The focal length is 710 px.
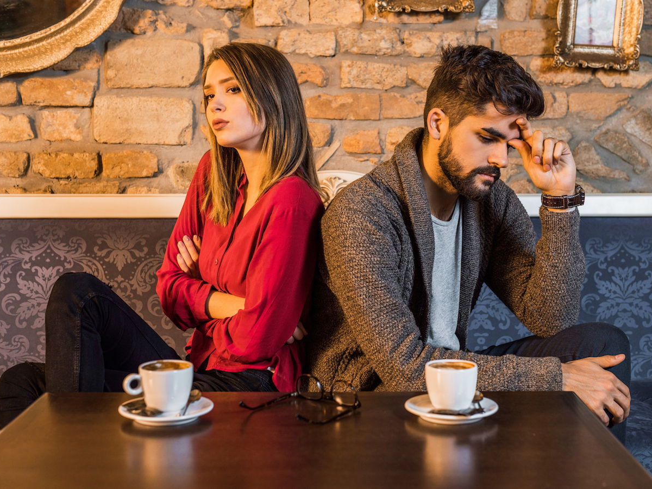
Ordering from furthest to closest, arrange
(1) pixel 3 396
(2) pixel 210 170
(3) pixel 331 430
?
(2) pixel 210 170, (1) pixel 3 396, (3) pixel 331 430

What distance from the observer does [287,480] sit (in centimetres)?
83

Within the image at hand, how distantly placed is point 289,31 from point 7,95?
927 millimetres

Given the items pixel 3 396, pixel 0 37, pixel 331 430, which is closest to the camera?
pixel 331 430

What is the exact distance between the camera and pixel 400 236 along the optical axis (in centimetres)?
156

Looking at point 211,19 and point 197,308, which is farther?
point 211,19

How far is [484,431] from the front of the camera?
3.23 ft

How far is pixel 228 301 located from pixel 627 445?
1004 mm

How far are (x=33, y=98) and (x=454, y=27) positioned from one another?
1.38 m

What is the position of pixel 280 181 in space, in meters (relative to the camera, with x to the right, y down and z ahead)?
(-0.11, -0.15, 1.66)

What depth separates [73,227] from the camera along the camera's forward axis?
7.12ft

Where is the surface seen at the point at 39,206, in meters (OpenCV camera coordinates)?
(-0.87, -0.12, 2.18)

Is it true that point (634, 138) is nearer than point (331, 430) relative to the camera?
No

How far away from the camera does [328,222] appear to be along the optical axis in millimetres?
1543

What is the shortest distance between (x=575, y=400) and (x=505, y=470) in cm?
32

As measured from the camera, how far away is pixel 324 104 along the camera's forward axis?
234 centimetres

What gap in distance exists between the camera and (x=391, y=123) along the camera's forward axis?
2.36 metres

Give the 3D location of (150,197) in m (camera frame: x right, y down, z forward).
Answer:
(-0.55, -0.15, 2.22)

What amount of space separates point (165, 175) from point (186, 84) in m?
0.30

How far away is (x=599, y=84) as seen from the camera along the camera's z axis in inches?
92.5

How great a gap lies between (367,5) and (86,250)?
3.87 feet

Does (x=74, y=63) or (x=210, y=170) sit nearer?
(x=210, y=170)

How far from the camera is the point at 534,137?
166cm
